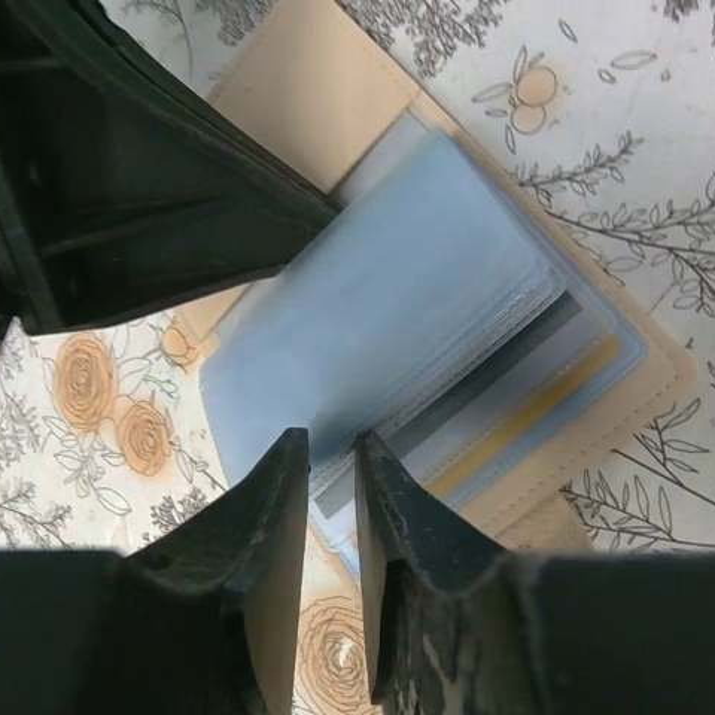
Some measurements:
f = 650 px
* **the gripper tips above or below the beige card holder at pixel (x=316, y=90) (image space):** Below.
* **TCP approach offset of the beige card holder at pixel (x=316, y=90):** 10.7 cm.
